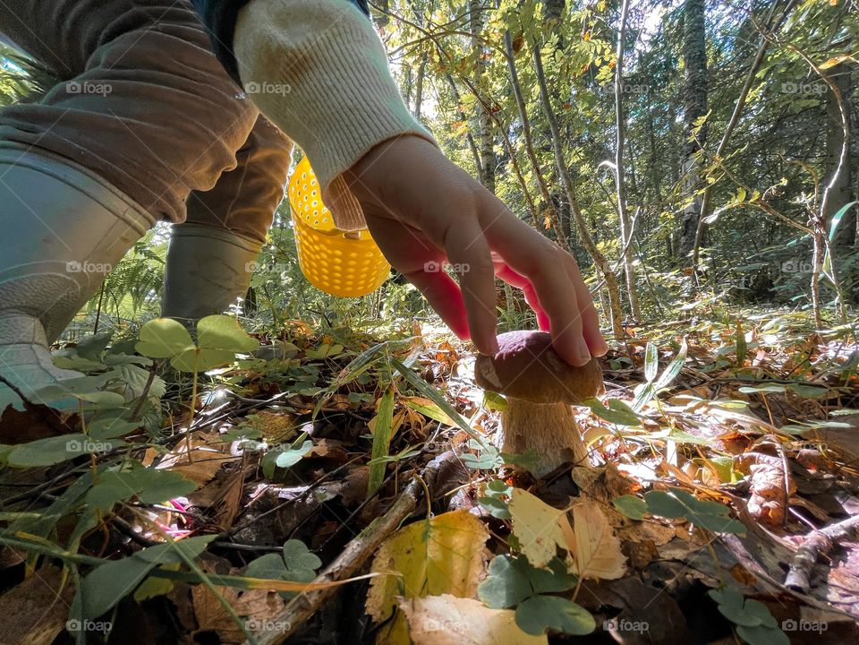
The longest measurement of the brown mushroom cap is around 7.3 centimetres.
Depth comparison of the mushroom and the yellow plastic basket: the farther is the yellow plastic basket.
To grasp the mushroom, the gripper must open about 6.2 centimetres.
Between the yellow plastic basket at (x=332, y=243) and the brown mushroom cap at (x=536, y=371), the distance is 35.2 centimetres.
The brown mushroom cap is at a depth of 26.7 centimetres.
